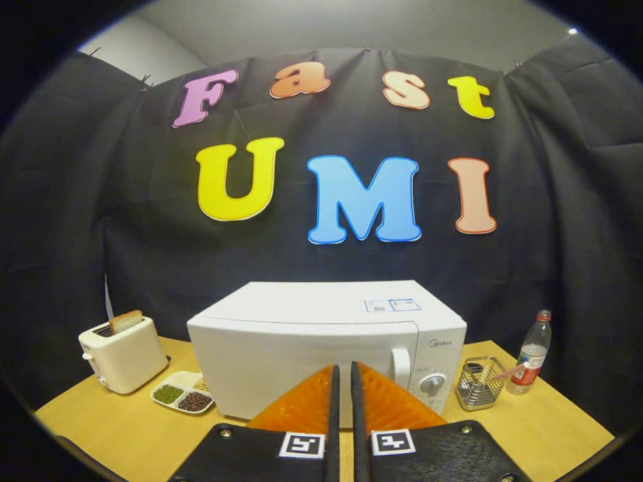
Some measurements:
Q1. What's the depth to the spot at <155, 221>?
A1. 76.0 centimetres from the camera.

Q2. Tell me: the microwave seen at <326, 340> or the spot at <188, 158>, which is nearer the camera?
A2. The microwave seen at <326, 340>, I think.

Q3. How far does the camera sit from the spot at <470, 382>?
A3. About 34.9 centimetres from the camera.

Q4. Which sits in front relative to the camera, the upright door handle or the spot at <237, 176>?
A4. the upright door handle

